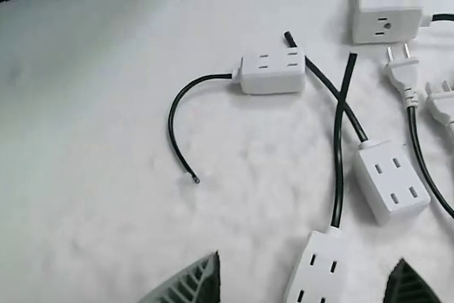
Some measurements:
For it to be horizontally centred in the picture, the white rectangular outlet socket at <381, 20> would have to travel to the left.
The photo shows the white plug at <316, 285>, relative to the white socket block at <396, 193>, on the left.
Vertical direction of the white socket block at <396, 193> from the white rectangular outlet socket in the frame: down
the on-screen vertical direction for getting the white socket block at <396, 193> to the white plug is down
